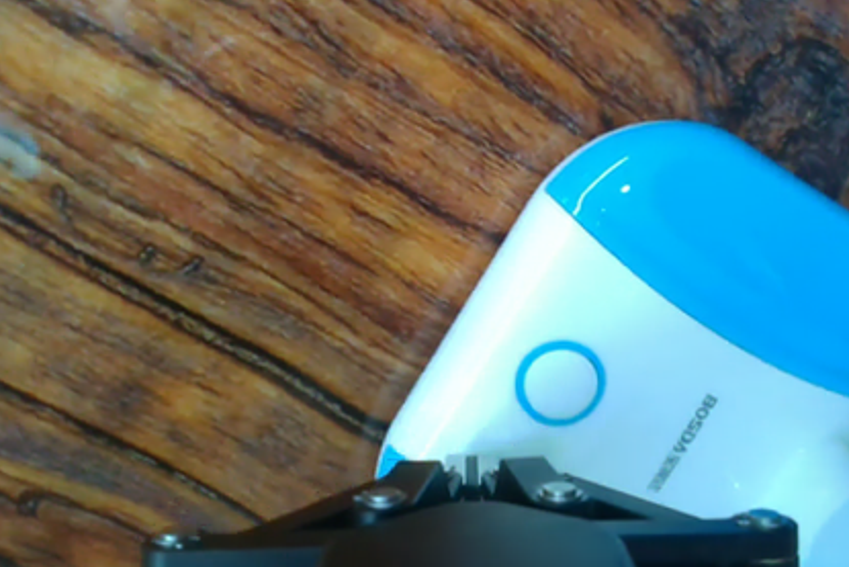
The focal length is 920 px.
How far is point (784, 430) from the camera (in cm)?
28.5
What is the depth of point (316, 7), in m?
0.243
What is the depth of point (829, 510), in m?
0.273
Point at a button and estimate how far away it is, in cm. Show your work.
Location: (561, 373)
Edges: (516, 383), (604, 383)
Span in pixels = 604 − 516 = 88 px
Actual span ≈ 2.5 cm
Distance = focal length × actual span ÷ span in pixels = 920 × 2.5 ÷ 88 = 26.1 cm
